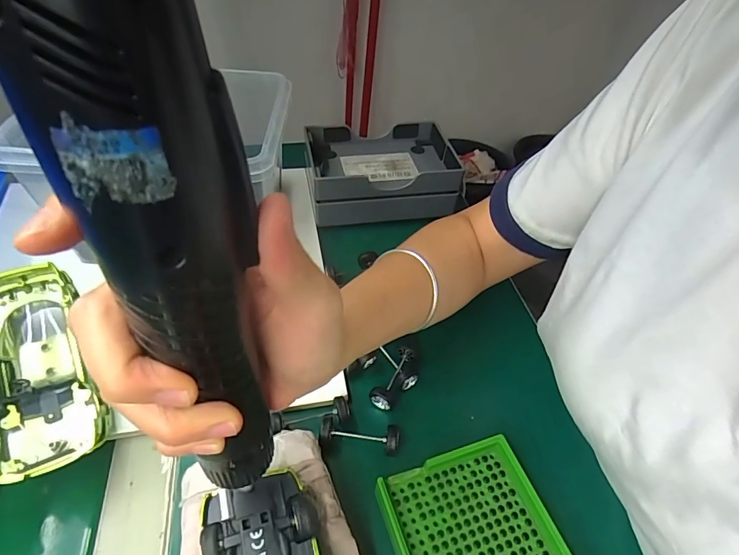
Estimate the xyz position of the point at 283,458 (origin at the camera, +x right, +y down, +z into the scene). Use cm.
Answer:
(-5.2, 10.9, 25.8)

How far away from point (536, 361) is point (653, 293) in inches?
6.51

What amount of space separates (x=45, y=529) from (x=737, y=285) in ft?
1.244

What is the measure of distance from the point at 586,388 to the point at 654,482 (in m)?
0.053

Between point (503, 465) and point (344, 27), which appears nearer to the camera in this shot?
point (503, 465)

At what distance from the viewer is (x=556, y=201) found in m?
0.264

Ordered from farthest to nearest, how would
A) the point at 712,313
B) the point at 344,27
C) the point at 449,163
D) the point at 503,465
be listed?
1. the point at 344,27
2. the point at 449,163
3. the point at 503,465
4. the point at 712,313

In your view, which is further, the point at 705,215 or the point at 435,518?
the point at 435,518

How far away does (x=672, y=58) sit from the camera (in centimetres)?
20.5

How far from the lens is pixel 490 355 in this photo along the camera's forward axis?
359mm

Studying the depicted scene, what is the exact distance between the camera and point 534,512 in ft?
0.870

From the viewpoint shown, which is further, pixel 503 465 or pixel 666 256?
pixel 503 465

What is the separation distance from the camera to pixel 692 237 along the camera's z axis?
0.630 feet

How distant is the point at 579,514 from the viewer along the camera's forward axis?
288 mm

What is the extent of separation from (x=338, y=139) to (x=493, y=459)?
358mm

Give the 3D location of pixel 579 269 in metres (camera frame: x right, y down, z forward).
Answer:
(0.128, -0.005, 0.260)

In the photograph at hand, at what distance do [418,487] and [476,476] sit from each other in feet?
0.130

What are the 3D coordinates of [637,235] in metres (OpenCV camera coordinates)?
(0.134, -0.021, 0.213)

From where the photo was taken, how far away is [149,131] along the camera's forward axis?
83 mm

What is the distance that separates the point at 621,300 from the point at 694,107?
0.094m

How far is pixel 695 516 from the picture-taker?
188 mm

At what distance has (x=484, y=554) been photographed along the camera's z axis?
0.248m

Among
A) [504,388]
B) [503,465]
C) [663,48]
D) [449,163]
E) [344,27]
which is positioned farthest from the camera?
[344,27]
